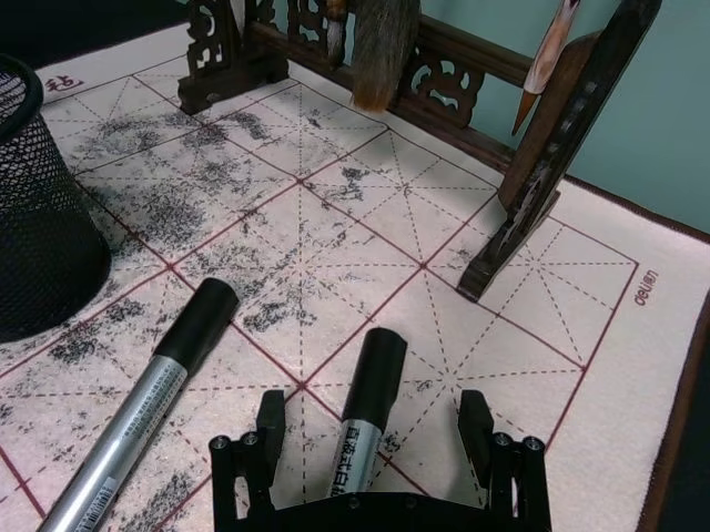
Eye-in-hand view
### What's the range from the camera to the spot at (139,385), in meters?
Around 0.173 metres.

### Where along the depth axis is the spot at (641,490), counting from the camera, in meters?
Around 0.178 metres.

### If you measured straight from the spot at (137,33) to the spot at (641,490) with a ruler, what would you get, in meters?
Around 0.502 metres.

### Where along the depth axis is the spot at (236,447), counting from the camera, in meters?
Around 0.137 metres.

